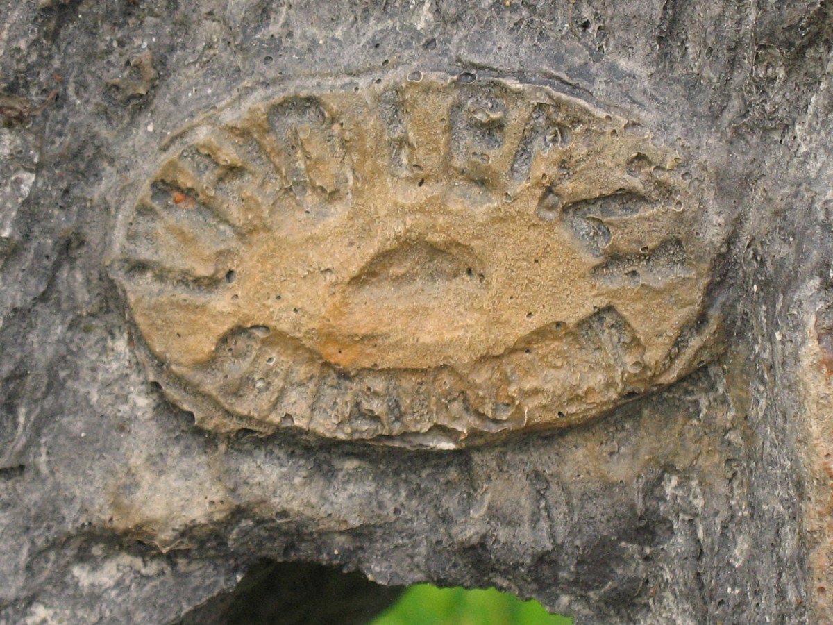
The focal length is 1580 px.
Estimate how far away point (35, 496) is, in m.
0.240
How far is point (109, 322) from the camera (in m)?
0.239
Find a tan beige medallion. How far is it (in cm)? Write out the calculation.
Location: (414, 262)
Edge pixels: (110, 262), (713, 250)
Apparent size = sqrt((713 - 110)**2 + (262 - 250)**2) = 603 px
Real size ~ 8.8 cm
Depth = focal length * real size / apparent size = 1580 * 8.8 / 603 = 23.1 cm
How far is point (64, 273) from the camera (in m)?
0.236
